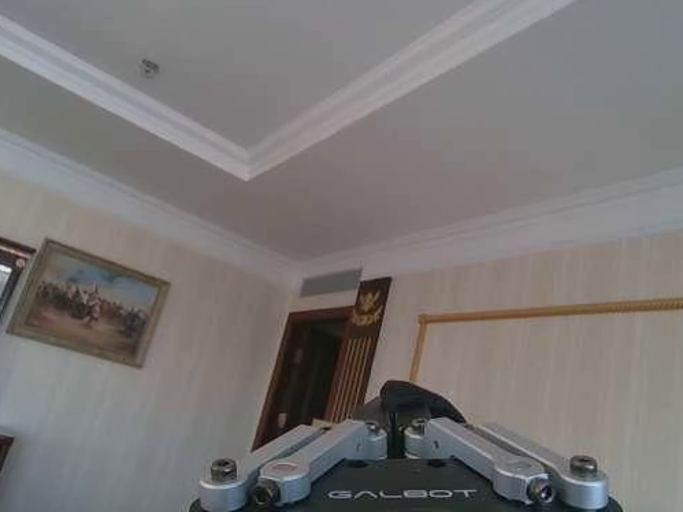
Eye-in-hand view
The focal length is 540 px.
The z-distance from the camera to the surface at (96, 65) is 8.4 feet.
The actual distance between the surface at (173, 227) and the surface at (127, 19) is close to 5.8 feet.
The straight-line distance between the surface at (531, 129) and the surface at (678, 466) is 4.2 feet.
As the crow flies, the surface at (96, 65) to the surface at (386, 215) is 5.3 feet.
